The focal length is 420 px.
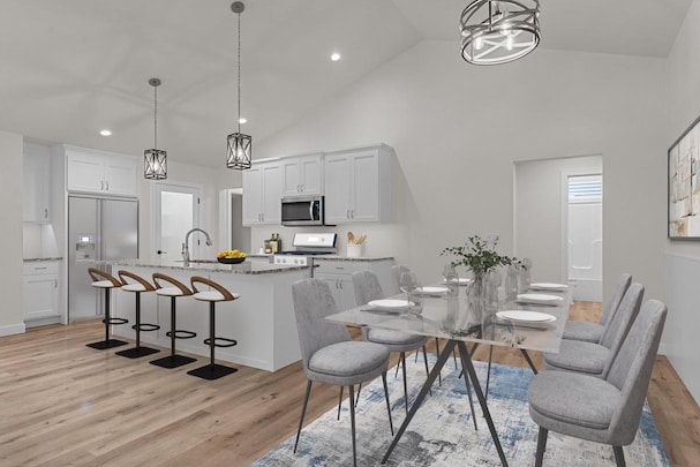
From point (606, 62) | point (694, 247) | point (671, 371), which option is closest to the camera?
point (694, 247)

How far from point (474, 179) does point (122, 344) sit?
437 cm

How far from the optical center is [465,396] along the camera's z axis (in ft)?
9.92

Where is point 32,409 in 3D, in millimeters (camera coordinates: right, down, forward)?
(-2140, 1191, 2845)

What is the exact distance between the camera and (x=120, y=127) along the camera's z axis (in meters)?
5.50

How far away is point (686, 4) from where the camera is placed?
3.00 metres

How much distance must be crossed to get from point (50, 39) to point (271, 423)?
387cm

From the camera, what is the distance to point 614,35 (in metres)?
3.74

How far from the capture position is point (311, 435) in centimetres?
242

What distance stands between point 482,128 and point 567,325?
8.94ft

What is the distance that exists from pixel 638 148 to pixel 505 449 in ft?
11.2

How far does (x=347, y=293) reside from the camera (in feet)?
17.4

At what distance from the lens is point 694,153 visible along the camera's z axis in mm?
2859

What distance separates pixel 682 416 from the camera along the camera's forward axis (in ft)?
8.83

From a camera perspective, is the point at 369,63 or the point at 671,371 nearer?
the point at 671,371

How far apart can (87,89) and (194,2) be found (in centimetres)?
175

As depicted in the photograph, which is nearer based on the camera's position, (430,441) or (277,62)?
(430,441)

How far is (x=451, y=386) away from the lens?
10.5 ft

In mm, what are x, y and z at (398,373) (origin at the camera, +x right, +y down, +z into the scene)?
(408, 1173, 3522)

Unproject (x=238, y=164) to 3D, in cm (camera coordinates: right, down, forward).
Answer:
(-100, -62, 377)

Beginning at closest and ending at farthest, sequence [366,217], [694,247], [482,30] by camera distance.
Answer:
[482,30] < [694,247] < [366,217]

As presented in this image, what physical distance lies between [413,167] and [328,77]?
5.42 ft

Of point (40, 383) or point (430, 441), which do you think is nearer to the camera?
point (430, 441)
